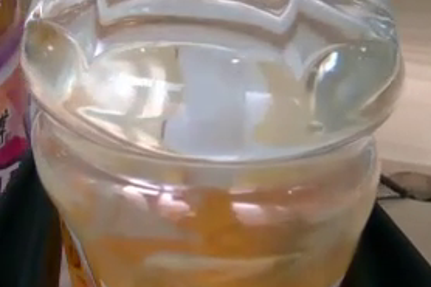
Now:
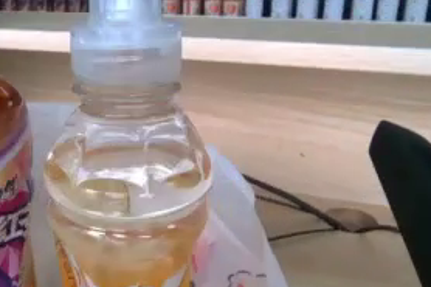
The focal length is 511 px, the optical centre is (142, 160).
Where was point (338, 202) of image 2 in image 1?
[398, 164]
